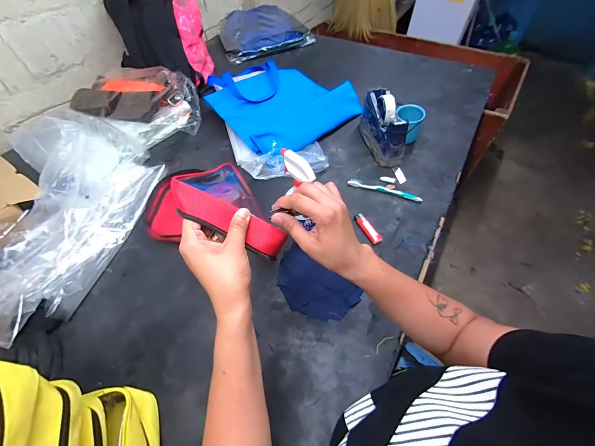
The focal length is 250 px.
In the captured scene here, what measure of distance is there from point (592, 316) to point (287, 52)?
1.89 m

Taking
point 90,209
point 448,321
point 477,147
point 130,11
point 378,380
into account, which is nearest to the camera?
point 448,321

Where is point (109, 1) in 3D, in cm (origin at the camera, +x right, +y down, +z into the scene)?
(-59.7, -70.4, 80.9)

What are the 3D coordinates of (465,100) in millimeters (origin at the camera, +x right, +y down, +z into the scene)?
(554, -406, 840)

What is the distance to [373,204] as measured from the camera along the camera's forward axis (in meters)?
0.62

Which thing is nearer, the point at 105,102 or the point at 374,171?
the point at 374,171

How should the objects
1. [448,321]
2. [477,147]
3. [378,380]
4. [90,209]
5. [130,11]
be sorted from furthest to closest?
[477,147], [130,11], [90,209], [378,380], [448,321]

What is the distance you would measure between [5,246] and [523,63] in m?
2.13

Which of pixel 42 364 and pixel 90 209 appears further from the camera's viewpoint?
pixel 90 209

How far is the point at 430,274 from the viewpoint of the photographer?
4.568 ft

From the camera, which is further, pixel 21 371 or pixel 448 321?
pixel 448 321

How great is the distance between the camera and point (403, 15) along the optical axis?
1.90m

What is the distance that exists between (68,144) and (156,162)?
191mm

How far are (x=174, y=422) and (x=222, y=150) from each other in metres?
0.64

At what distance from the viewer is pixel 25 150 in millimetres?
705

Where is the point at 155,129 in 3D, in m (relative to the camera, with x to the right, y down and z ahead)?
(-0.431, -0.285, 0.772)

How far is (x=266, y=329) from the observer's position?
1.532 feet

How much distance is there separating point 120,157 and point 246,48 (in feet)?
2.30

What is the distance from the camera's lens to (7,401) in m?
0.22

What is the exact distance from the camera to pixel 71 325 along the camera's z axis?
0.49 m

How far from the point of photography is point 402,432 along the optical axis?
0.731ft

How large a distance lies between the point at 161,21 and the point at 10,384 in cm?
95.4

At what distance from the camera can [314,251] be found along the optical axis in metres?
0.29
